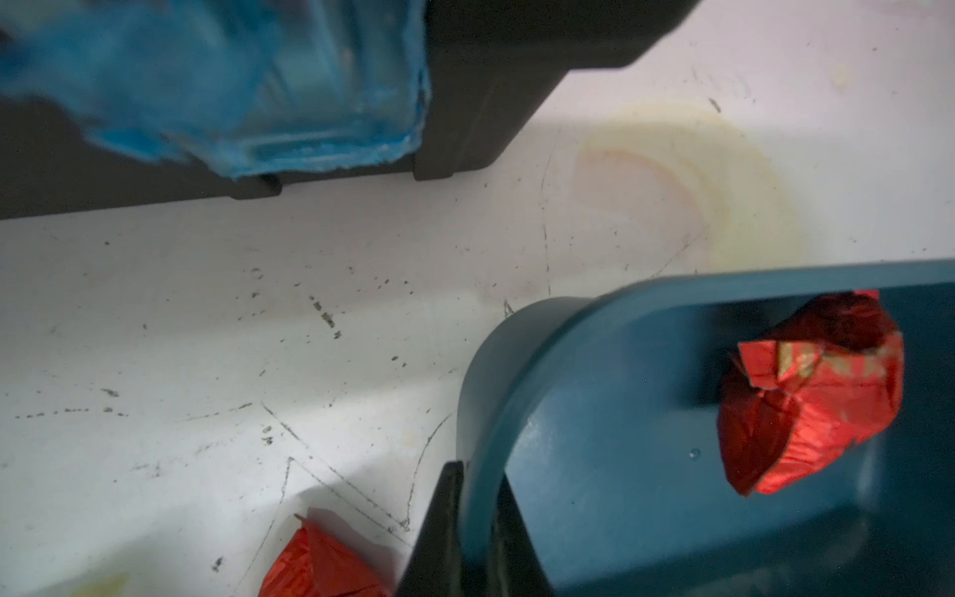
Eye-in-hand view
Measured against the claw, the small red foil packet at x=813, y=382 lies right.
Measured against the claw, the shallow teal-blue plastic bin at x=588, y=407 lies right.
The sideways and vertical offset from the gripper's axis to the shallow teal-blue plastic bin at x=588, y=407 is 5.3cm right and 2.5cm down.
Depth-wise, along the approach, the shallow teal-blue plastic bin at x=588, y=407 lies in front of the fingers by 5.1cm.
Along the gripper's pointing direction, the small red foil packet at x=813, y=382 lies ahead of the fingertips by 2.6cm.
